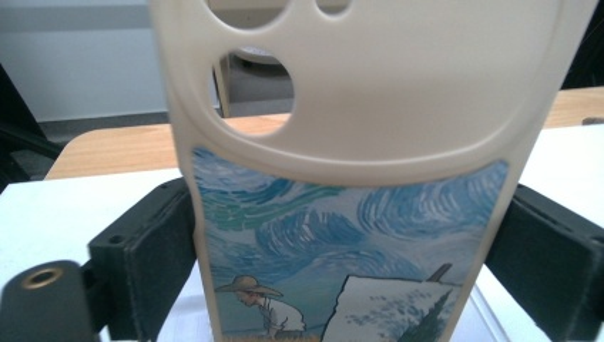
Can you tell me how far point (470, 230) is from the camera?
7.6 centimetres

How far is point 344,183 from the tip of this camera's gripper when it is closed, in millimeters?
45

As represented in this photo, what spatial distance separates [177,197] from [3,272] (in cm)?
17.9

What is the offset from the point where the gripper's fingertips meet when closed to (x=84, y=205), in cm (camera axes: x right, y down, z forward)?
(-16.0, 1.7, 9.8)

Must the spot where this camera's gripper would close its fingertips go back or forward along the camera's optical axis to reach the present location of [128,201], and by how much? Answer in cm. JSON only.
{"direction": "forward", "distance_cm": 10.4}

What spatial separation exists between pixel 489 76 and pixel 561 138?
29.0cm

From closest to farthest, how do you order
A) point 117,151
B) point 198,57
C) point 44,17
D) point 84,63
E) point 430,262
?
1. point 198,57
2. point 430,262
3. point 117,151
4. point 44,17
5. point 84,63

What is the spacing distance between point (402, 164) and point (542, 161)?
0.838ft

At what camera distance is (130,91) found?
3.933ft

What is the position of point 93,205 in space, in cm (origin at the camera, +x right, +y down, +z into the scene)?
(-14.5, 2.4, 21.2)

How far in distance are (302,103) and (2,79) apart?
1157 millimetres

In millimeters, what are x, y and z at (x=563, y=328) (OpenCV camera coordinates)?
(54, 33, 64)

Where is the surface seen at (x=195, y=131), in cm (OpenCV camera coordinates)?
(-2.2, -0.8, 6.5)

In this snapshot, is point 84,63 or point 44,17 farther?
point 84,63

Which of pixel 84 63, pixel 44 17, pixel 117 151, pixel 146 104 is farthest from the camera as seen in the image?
pixel 146 104

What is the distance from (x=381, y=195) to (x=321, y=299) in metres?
0.037

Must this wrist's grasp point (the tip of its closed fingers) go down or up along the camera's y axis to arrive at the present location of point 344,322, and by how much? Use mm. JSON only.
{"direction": "down", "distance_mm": 38}

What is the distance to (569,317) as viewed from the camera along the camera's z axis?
0.062 m

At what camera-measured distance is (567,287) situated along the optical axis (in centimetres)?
6.2

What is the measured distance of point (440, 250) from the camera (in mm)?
78

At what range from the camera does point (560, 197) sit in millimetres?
223

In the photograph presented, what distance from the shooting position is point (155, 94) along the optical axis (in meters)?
1.229

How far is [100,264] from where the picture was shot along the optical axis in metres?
0.060

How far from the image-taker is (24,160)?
1161mm

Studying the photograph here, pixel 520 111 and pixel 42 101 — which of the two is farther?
pixel 42 101

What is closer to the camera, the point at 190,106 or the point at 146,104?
the point at 190,106
